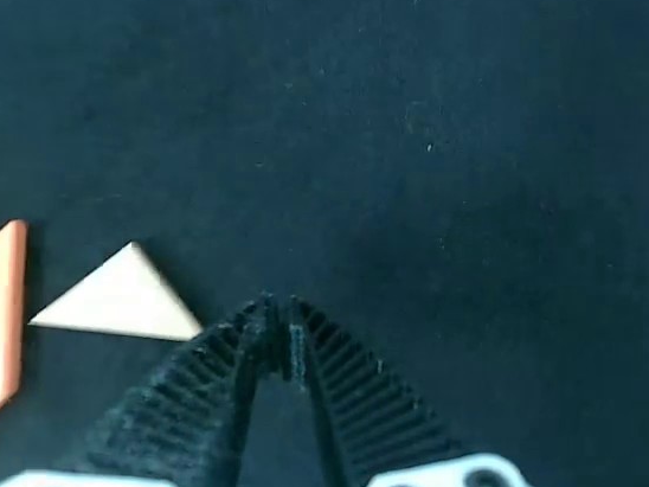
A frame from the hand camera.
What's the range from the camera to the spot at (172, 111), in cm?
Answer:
16.2 centimeters.
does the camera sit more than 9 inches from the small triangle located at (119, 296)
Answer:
No.
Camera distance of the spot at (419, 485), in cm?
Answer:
7.6 centimeters.
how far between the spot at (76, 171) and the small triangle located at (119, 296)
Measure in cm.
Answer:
4.0 centimeters.
